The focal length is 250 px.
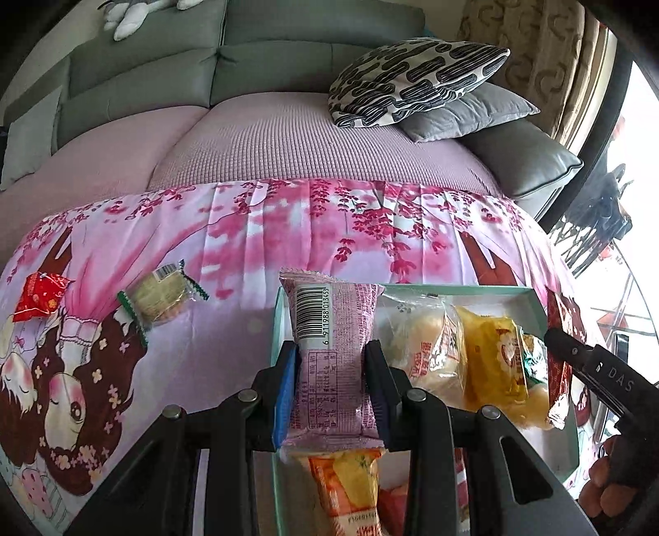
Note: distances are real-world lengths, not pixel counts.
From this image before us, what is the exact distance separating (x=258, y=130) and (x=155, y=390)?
455 mm

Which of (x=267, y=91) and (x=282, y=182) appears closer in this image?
(x=282, y=182)

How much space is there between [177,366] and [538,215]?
87.4cm

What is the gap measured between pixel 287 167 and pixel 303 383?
13.29 inches

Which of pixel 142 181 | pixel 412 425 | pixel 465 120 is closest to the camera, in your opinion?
pixel 412 425

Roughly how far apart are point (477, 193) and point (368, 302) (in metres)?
0.451

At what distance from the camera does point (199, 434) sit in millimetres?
61

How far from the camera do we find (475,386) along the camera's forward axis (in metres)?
0.168

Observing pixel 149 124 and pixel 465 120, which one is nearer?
pixel 465 120

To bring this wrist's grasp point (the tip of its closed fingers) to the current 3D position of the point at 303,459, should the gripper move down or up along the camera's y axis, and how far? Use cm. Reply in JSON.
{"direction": "down", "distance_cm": 6.9}

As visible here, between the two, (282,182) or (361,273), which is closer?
(361,273)

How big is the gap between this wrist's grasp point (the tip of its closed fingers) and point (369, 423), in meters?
0.045

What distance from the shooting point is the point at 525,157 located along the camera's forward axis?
0.412 m

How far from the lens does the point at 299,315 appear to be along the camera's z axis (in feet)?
0.411

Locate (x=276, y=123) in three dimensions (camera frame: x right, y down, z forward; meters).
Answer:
(-0.105, -0.321, 0.427)

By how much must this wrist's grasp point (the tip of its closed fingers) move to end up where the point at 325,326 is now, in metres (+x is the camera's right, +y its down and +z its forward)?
(-0.001, -0.014, -0.012)

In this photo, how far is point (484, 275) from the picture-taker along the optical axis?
27.6cm

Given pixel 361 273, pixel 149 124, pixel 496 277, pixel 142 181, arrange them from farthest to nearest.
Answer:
pixel 149 124 → pixel 142 181 → pixel 496 277 → pixel 361 273

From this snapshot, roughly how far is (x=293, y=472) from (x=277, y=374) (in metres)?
0.109

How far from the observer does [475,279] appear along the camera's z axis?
27.0 cm

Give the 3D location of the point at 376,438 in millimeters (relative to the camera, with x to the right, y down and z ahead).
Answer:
(22, 72, 101)

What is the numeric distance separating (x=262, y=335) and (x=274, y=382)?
12.0 cm

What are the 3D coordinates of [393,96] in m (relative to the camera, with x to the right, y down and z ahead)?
(0.131, -0.378, 0.396)

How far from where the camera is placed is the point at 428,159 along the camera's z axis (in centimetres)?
42.7

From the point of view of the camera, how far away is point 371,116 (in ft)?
1.399

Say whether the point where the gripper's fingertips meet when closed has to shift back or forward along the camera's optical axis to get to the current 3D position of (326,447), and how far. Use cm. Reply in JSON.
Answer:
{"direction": "back", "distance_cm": 2.9}

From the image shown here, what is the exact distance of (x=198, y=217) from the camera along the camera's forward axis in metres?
0.267
